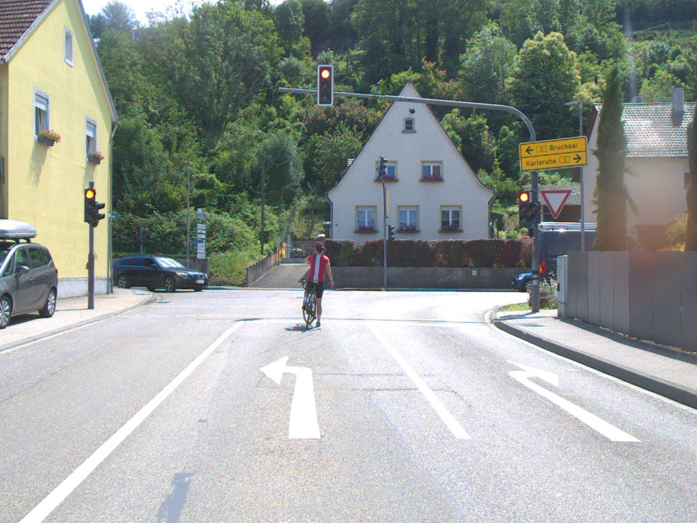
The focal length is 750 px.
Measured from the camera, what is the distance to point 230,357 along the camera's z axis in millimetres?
10521

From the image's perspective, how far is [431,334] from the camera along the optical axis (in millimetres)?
14020

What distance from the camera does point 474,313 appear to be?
19438 mm

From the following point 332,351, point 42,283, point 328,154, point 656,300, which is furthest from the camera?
point 328,154

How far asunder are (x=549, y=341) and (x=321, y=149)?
6482cm

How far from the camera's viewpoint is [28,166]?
2071 centimetres

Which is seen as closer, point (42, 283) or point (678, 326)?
point (678, 326)

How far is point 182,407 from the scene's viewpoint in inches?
282

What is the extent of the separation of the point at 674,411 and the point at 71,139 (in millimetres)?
20932

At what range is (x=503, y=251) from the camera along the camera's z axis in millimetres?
40326

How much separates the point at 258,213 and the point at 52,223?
36.7 metres

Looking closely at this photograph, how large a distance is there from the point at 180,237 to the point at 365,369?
116 feet

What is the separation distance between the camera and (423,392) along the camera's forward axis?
7976 mm

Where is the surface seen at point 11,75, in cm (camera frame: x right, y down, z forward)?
(-898, -472, 1974)

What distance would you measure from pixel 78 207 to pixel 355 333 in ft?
46.0

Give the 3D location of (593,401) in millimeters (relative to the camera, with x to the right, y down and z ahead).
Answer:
(2566, 1392, 7959)

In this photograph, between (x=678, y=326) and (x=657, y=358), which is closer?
(x=657, y=358)

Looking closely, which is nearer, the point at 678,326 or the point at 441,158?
the point at 678,326

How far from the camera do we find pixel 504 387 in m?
8.64

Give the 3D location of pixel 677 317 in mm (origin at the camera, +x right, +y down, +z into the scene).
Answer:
(5047, 819, 11707)

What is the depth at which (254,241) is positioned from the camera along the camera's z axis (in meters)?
55.9

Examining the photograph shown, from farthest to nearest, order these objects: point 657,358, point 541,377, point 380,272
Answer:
point 380,272 > point 657,358 > point 541,377

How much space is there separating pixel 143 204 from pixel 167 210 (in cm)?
171
